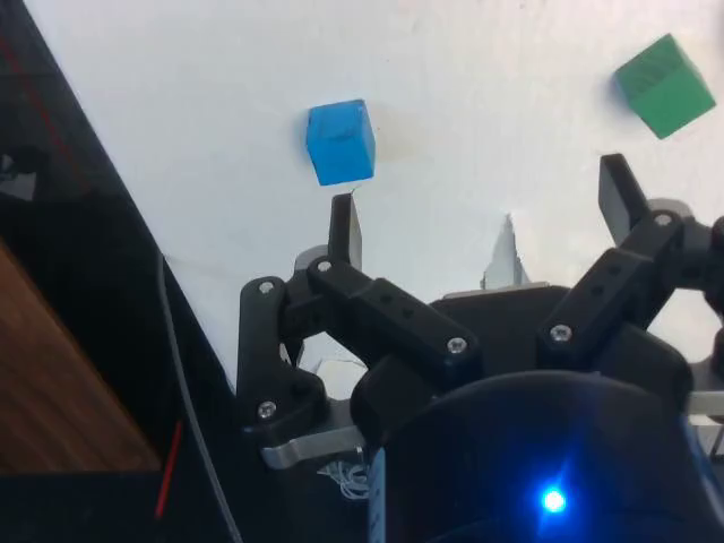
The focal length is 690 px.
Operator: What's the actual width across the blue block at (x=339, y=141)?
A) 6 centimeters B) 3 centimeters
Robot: A) 6 centimeters
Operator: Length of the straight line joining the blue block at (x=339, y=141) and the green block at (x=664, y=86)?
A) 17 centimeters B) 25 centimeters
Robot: B) 25 centimeters
